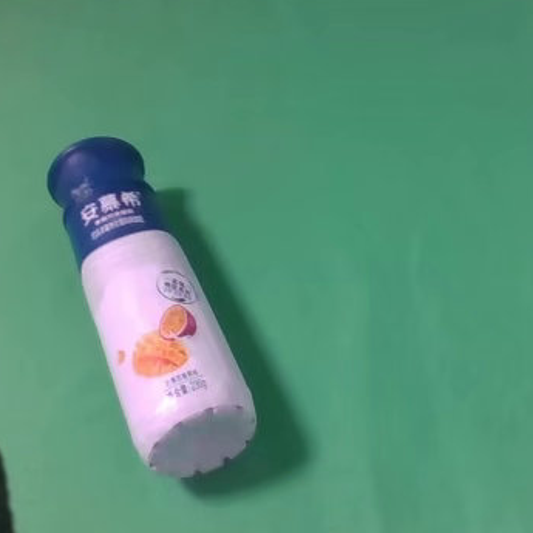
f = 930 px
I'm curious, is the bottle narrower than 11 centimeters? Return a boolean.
true
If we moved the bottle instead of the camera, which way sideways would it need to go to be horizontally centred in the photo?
right
